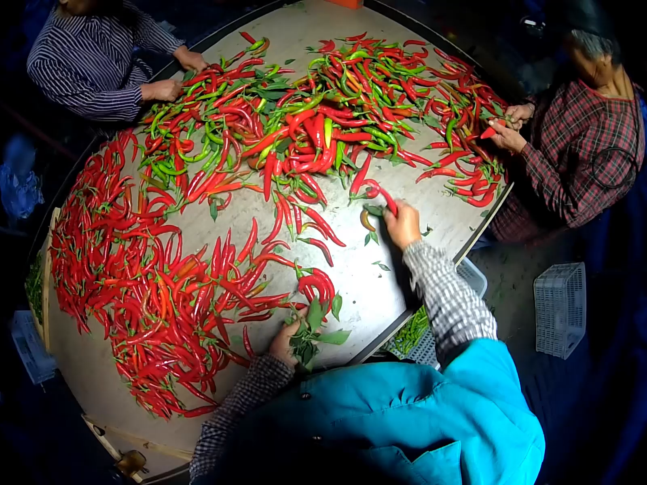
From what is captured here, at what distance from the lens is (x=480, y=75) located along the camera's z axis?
652 millimetres

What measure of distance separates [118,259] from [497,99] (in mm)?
1365

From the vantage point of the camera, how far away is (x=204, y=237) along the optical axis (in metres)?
0.594

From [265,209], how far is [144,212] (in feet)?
1.237

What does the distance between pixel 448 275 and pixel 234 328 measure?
0.496m

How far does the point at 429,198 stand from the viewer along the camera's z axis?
60.5cm

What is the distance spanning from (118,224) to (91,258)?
182 mm

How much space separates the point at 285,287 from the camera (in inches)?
22.82

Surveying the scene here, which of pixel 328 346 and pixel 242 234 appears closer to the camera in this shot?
pixel 328 346

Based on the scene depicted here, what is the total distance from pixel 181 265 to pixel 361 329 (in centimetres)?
49.0

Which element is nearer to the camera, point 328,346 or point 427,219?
point 328,346

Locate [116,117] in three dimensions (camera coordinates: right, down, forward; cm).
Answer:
(-62.5, -39.3, 49.0)

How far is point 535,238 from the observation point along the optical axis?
0.606 metres

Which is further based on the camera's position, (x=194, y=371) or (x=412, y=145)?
(x=412, y=145)

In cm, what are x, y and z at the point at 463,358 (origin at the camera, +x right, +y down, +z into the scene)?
(17.1, 13.8, 24.2)

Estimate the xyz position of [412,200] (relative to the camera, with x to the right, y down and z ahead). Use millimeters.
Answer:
(228, -109, 606)

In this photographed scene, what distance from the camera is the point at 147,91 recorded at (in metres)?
0.518

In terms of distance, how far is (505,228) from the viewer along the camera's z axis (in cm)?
68.4

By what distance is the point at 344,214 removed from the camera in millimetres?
600

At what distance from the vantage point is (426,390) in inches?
8.86

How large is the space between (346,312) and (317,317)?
0.521 ft
